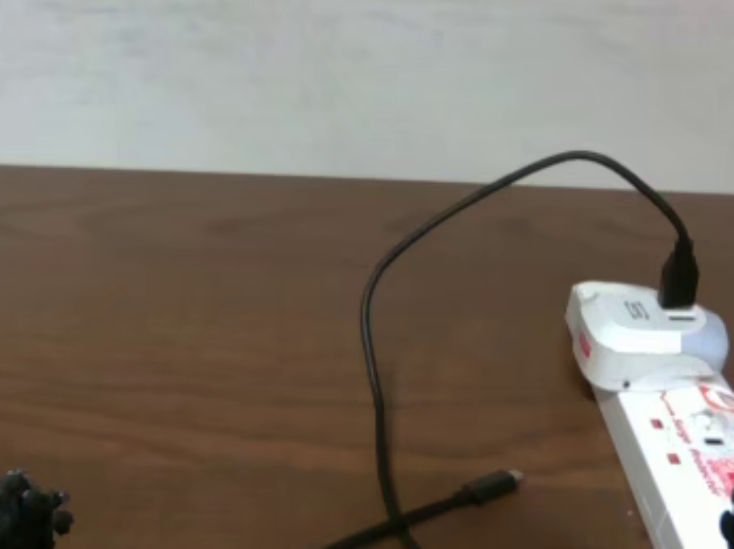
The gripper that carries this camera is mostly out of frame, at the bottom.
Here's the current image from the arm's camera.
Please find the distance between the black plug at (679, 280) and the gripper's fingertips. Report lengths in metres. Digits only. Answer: 0.288
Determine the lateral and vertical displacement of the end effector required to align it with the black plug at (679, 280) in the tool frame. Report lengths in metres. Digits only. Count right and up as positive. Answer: 0.151, -0.070
